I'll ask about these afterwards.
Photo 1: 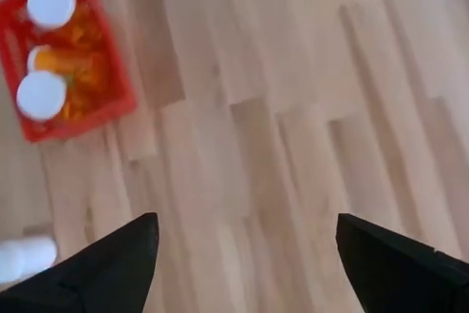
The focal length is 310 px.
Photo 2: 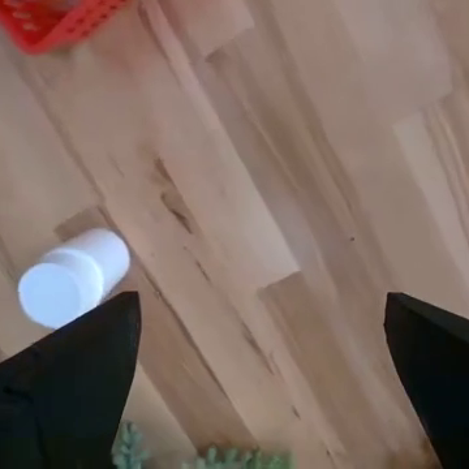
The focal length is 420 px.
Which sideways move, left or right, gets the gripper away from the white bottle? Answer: right
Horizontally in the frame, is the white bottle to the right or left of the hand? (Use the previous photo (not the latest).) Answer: left
